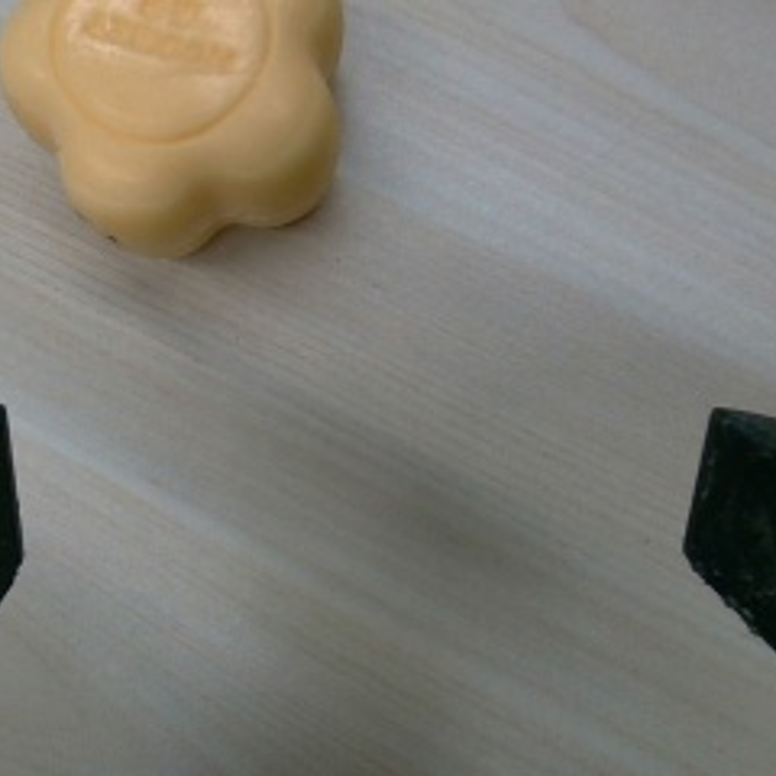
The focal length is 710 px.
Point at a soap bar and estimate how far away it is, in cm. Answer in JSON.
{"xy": [169, 88], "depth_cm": 11.9}
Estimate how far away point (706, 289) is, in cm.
14.5
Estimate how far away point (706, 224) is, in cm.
14.6
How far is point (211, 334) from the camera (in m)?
0.15
